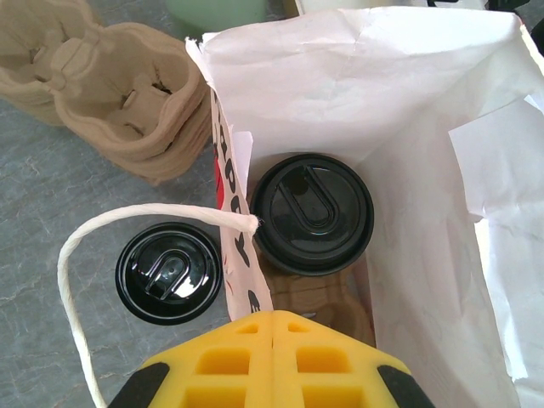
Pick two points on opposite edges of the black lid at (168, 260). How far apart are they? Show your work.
True span ≈ 8.9 cm
Edge pixels: (168, 223), (168, 325)
Span in the image = 325 - 223 = 102 px
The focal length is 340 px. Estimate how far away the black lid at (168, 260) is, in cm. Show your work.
Distance = focal length · true span / span in the image = 340 · 8.9 / 102 = 29.7 cm
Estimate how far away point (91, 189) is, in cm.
35.6
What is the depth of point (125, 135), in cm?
26.2
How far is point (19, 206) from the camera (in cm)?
34.9
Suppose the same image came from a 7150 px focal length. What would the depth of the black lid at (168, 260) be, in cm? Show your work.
Distance = focal length · true span / span in the image = 7150 · 8.9 / 102 = 623.9 cm
